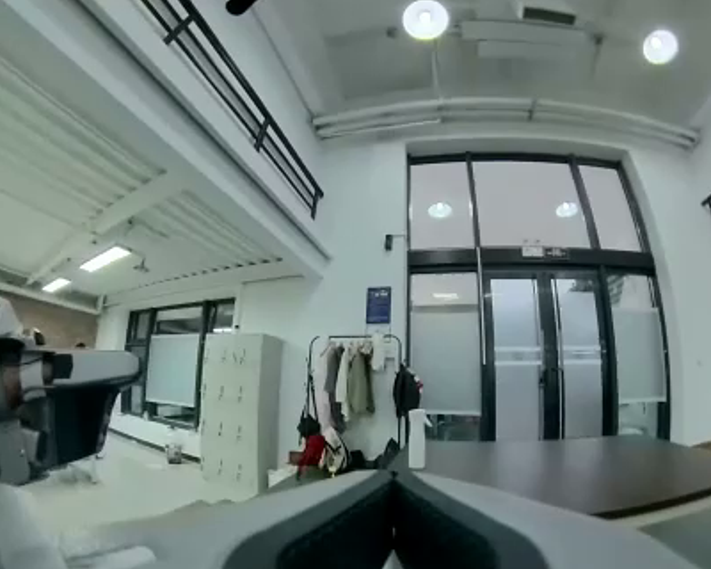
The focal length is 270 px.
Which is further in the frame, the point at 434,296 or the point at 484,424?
the point at 434,296

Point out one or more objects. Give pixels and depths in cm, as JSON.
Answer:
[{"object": "table", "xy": [573, 475], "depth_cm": 49.2}]

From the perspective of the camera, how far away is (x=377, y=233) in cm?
346.4

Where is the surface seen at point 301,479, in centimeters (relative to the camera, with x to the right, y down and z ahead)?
(-61.2, 190.9, 227.0)

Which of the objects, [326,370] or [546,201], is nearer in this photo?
[326,370]

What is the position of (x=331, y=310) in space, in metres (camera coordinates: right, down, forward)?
(-0.294, 0.307, 3.284)

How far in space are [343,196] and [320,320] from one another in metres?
1.772

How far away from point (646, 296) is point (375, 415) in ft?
12.656

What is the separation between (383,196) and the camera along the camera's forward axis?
3644mm

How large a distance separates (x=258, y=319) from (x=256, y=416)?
1.339 m

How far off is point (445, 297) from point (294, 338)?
6.414ft

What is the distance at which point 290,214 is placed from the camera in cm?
268.9

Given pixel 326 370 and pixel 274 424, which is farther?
pixel 274 424

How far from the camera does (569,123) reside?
3107 millimetres

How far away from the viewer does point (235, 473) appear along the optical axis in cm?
250.7

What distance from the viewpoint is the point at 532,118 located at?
324.4 cm

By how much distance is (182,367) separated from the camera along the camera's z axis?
4134mm

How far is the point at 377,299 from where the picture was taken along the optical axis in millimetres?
3148
